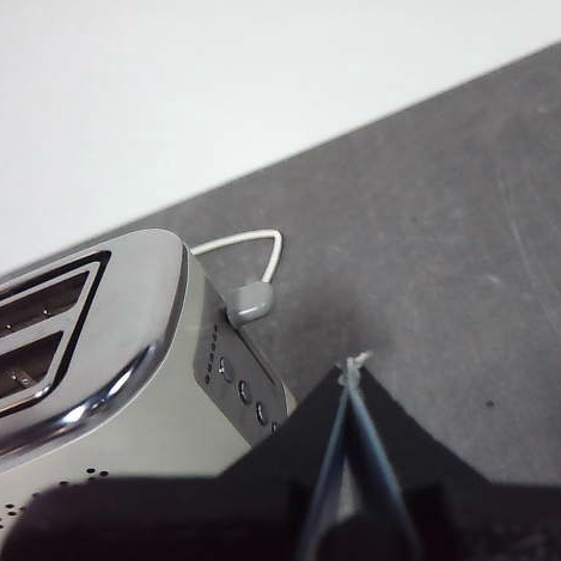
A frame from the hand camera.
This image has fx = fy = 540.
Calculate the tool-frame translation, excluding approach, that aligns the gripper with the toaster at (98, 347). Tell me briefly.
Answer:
The gripper should go 11.7 cm left and 4.8 cm down.
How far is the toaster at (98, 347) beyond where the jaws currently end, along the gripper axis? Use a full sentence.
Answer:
The axial distance from the jaws to the toaster at (98, 347) is 10.2 cm.
